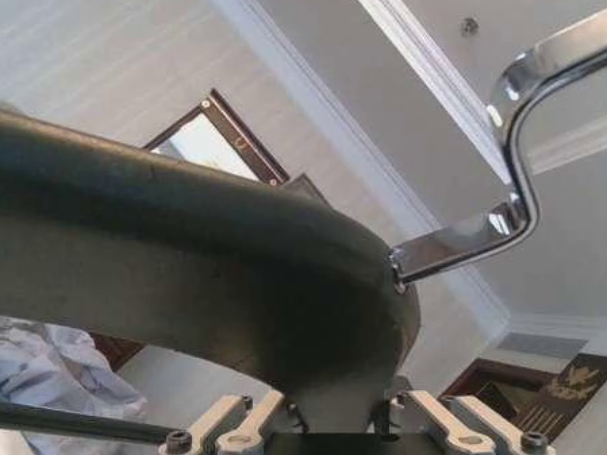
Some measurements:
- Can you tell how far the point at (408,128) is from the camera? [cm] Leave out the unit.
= 303.4
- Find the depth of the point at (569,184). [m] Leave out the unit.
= 2.337
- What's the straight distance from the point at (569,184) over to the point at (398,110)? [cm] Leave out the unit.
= 103.5
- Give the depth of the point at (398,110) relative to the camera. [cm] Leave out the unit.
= 299.5
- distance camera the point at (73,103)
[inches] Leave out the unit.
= 124.9
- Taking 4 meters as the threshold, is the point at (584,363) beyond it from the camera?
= No.
